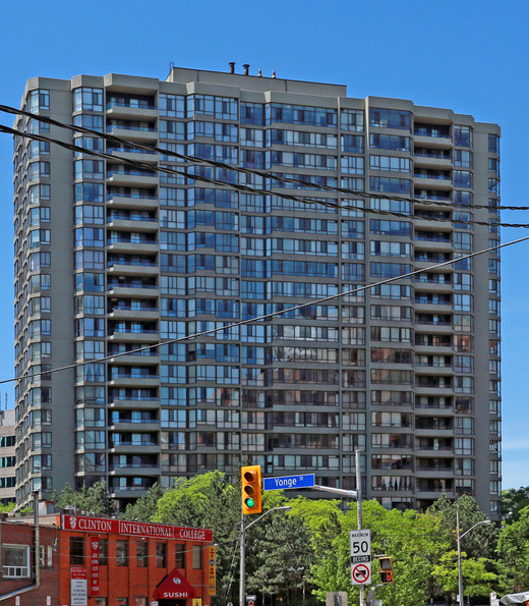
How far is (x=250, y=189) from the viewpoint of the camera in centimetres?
1810

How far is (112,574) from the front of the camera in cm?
6473

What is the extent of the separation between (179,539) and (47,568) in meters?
14.5

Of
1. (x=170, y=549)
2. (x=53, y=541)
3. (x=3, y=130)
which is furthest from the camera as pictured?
(x=170, y=549)

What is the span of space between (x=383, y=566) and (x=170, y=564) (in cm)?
3538

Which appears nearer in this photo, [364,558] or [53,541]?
[364,558]

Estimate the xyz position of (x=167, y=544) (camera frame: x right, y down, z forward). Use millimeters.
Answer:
(-6159, 15284, 70941)

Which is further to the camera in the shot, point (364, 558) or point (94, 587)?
point (94, 587)

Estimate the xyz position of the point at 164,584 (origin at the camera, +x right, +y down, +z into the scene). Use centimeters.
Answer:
(-625, 1750, 6971)

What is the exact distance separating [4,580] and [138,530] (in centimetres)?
1331

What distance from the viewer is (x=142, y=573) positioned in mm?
68037

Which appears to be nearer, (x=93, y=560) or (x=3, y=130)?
(x=3, y=130)

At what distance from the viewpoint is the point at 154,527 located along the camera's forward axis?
69341 millimetres

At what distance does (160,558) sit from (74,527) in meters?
10.3

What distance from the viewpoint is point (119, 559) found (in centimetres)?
6562

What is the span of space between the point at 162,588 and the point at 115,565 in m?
5.59

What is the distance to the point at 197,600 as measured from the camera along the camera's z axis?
73367 mm

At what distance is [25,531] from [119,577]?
31.9ft

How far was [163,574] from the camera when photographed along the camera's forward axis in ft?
230

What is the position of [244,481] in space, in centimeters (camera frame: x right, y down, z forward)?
(-59, 534, 3359)

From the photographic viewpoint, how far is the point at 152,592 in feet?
225

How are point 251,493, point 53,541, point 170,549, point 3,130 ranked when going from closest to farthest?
point 3,130 < point 251,493 < point 53,541 < point 170,549

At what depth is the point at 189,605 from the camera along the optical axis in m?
72.4
